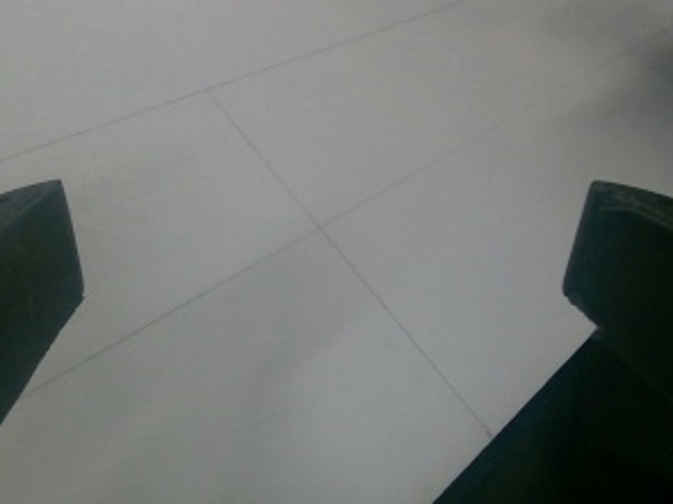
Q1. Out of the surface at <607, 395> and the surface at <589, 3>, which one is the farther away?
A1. The surface at <589, 3> is further.

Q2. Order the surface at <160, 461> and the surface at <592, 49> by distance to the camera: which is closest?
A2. The surface at <160, 461> is closest.

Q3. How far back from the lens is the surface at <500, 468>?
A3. Looks like 0.191 meters.

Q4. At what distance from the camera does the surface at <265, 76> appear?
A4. Around 0.257 meters.

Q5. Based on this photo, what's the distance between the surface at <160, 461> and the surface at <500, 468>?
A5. Around 0.123 meters.

